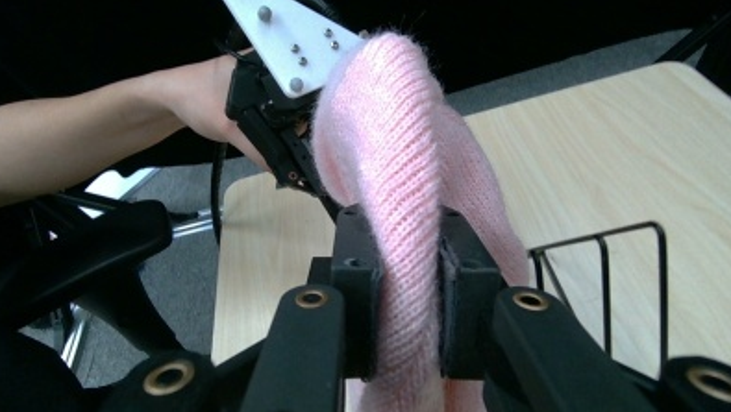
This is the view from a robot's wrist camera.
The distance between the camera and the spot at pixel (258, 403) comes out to 48 mm.
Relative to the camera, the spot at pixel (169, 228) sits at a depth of 469 mm.
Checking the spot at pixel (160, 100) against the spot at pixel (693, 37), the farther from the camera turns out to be the spot at pixel (693, 37).
